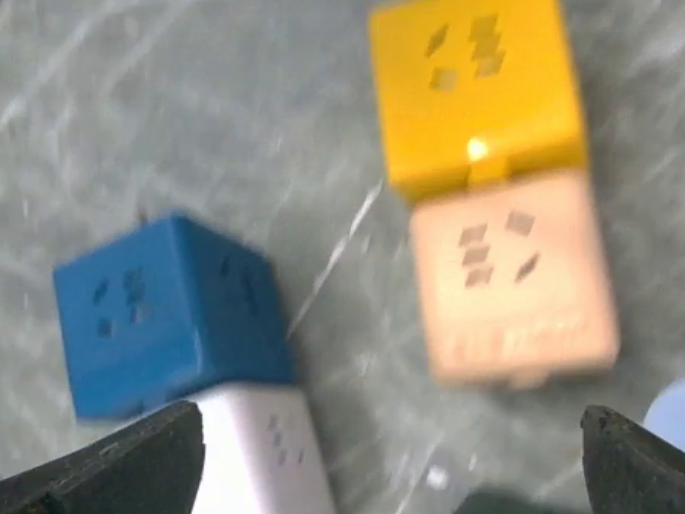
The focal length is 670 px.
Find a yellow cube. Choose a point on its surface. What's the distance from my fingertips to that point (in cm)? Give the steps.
Where the fingertips would meet: pixel (389, 416), depth ≈ 14.9 cm
Yellow cube: pixel (477, 86), depth ≈ 19.4 cm
Ahead = object depth − fingertip depth = 19.4 − 14.9 = 4.5 cm
Right of the fingertips ≈ 2.4 cm
Down from the fingertips ≈ -9.1 cm
Straight-line distance = √(ahead² + right² + down²) = √(4.5² + 2.4² + (-9.1)²) = 10.4 cm
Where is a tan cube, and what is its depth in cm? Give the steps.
Location: (514, 281)
Edges: (492, 187), (532, 385)
Span in pixels = √((532 − 492)² + (385 − 187)²) = 202 px
Physical span ≈ 6.0 cm
Depth = focal length × physical span ÷ span in pixels = 670 × 6.0 ÷ 202 = 19.9 cm
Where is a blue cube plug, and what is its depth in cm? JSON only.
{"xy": [166, 296], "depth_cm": 22.3}
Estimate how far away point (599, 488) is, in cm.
13.2
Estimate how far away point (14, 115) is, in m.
0.32
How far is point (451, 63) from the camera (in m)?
0.20
